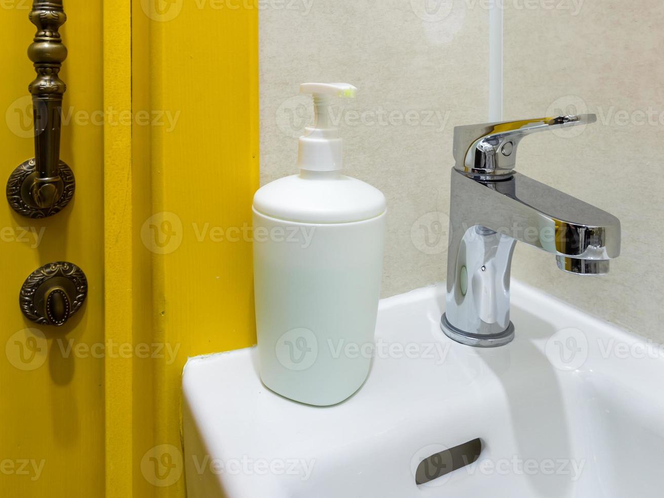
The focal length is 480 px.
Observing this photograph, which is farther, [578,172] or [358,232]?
[578,172]

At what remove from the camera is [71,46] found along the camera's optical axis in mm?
404

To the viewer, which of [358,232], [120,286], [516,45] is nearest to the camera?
[358,232]

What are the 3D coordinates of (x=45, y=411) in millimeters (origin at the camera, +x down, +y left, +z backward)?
(147, 259, -439)

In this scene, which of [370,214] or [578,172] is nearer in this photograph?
[370,214]

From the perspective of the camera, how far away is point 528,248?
22.2 inches

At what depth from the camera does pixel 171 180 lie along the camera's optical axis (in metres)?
0.40

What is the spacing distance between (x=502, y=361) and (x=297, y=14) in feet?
1.19

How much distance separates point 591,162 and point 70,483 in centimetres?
58

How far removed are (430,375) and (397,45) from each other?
0.32m

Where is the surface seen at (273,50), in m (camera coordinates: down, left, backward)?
(-0.17, 0.05, -0.43)

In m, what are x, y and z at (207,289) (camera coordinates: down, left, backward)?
(0.04, 0.11, -0.42)

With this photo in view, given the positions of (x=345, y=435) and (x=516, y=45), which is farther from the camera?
(x=516, y=45)

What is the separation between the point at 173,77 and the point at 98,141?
99mm

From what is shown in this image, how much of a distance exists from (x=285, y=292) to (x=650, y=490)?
0.34m

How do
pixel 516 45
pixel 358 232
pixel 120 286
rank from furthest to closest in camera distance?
pixel 516 45
pixel 120 286
pixel 358 232

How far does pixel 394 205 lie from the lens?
0.51 metres

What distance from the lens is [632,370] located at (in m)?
0.43

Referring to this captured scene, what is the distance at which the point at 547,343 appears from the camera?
0.48m

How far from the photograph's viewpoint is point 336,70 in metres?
0.46

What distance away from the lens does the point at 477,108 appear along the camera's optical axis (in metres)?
0.55

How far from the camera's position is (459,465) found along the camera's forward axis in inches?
16.4

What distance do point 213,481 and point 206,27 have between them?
0.35m
